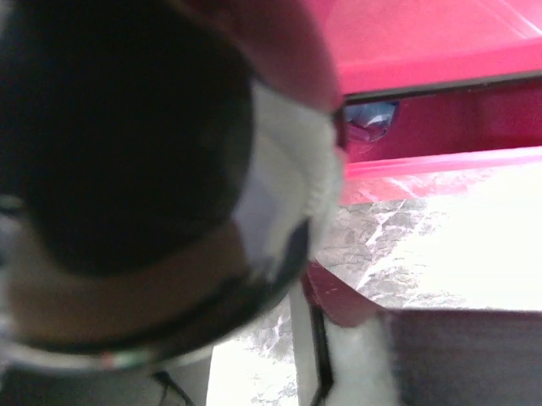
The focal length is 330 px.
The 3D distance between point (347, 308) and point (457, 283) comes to 12.9 cm.
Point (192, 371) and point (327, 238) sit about 10.2 cm from each other.
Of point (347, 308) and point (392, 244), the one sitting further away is point (392, 244).
